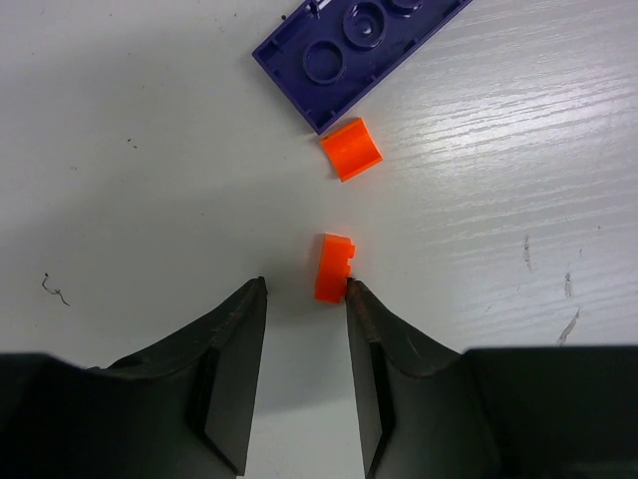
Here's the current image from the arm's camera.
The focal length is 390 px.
What's the minimum gripper opening that fits around the small red-orange plastic brick near column 337, row 251?
11 millimeters
In the real world, how wide is the small orange lego near column 351, row 150?
[A] 16 millimeters
[B] 32 millimeters
[A] 16 millimeters
What would a ruler say the small red-orange plastic brick near column 337, row 251 is, lengthwise?
[A] 14 millimeters
[B] 26 millimeters
[B] 26 millimeters
